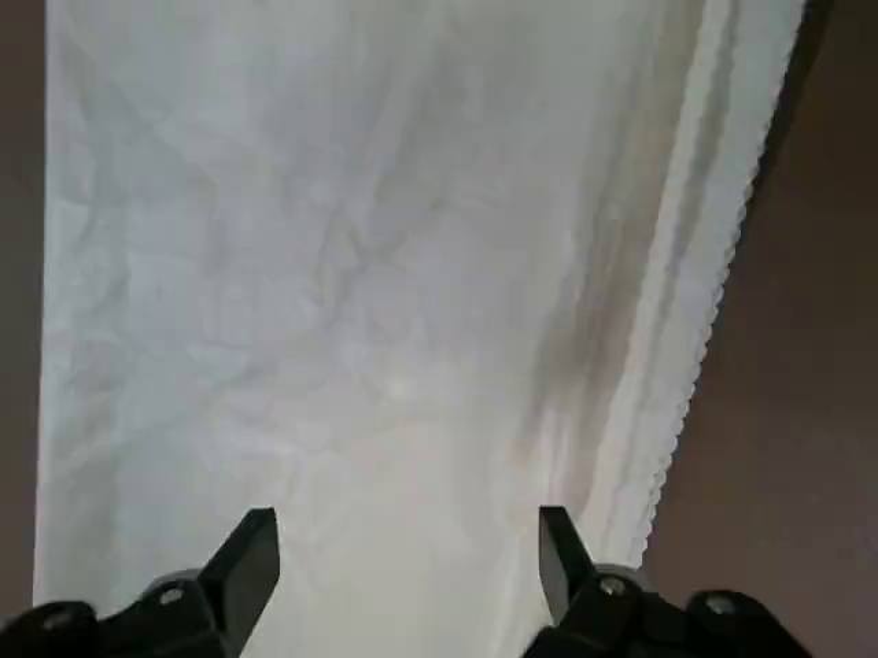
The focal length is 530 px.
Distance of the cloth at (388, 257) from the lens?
The cloth sits about 0.234 m away.

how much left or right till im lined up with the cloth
Should be 0.015 m left.

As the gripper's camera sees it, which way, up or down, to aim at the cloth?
Shift up.

